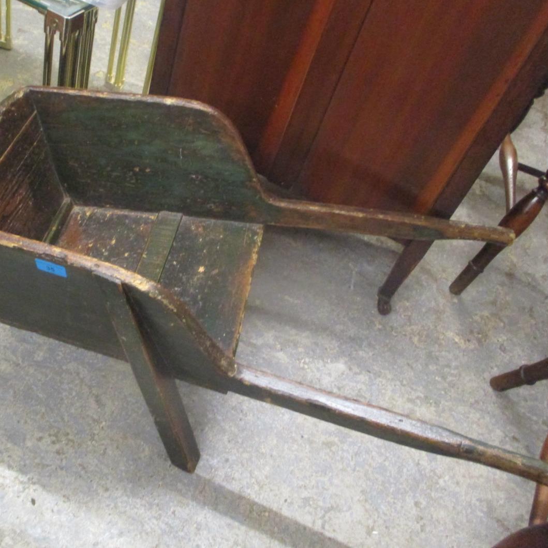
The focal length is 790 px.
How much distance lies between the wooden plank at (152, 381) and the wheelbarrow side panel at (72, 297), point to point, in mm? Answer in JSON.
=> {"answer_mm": 170}
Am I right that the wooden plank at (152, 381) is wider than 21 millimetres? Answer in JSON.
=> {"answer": true}
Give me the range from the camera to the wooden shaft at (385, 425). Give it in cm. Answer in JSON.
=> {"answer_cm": 101.5}
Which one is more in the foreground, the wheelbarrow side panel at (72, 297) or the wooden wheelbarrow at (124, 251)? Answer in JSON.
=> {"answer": "wheelbarrow side panel"}
